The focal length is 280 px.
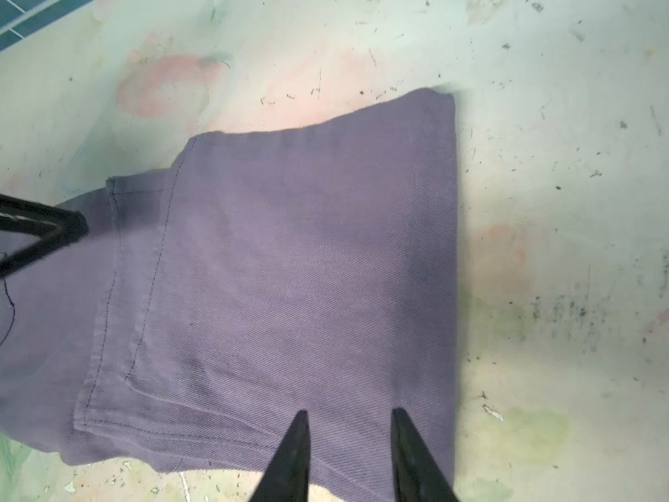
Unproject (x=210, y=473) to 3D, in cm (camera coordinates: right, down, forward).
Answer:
(-9.3, 15.7, 21.1)

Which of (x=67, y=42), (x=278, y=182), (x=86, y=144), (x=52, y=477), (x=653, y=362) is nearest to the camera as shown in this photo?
(x=653, y=362)

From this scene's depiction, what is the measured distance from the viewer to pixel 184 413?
0.206 metres

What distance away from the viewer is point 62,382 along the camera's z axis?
257mm

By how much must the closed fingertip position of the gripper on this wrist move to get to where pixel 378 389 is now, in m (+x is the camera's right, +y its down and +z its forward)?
(0.024, 0.026, 0.078)

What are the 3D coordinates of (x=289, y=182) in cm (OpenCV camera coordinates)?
(-3.4, -4.9, 22.1)

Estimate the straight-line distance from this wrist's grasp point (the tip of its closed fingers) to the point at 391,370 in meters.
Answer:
0.086

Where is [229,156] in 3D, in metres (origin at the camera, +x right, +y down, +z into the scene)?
(-0.093, -0.079, 0.260)

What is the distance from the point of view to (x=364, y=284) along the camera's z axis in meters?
0.181

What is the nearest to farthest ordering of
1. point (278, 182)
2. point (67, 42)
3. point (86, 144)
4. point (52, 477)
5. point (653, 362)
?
point (653, 362) → point (278, 182) → point (52, 477) → point (86, 144) → point (67, 42)

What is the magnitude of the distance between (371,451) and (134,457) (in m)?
0.202

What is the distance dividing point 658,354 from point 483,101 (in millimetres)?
172

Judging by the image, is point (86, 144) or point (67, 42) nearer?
point (86, 144)

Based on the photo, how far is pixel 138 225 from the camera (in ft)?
0.865

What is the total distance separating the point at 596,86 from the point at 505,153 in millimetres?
64

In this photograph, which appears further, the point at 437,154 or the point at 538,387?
the point at 437,154

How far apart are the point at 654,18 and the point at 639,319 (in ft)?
0.570

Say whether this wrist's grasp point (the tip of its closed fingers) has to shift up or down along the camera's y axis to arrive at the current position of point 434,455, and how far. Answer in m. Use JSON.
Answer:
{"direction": "down", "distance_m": 0.057}

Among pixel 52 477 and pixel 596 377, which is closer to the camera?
pixel 596 377

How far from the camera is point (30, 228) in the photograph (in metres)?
0.165

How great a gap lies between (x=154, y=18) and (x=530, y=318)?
0.511m

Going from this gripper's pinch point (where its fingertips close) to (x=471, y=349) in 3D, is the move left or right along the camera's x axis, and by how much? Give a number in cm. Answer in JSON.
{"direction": "right", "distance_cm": 8.2}

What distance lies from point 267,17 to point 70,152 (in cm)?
30.6

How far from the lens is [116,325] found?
24.0 centimetres

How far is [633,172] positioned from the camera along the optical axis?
15.8 cm

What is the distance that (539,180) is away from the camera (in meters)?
0.175

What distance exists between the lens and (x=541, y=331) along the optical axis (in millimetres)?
159
